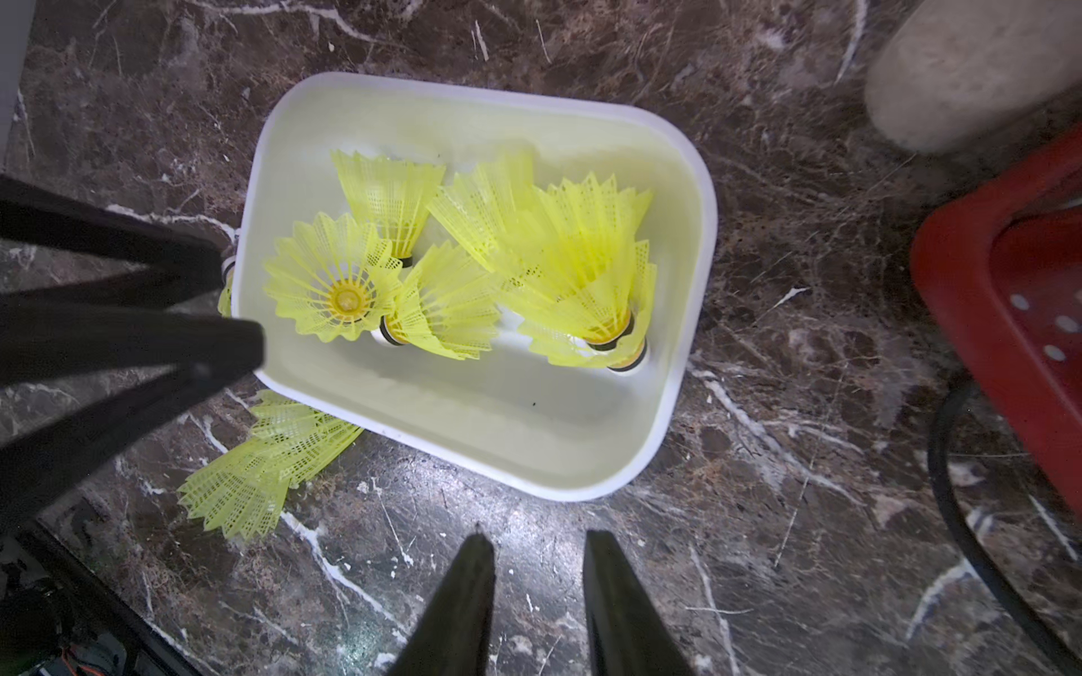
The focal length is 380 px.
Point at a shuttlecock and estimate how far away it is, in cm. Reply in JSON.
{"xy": [332, 285], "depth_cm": 21.6}
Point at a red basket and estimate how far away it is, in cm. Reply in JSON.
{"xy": [971, 285], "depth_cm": 15.5}
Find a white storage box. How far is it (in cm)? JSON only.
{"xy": [558, 430], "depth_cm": 23.0}
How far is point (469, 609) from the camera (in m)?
0.069
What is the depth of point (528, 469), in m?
0.181
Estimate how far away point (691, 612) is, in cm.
21.7
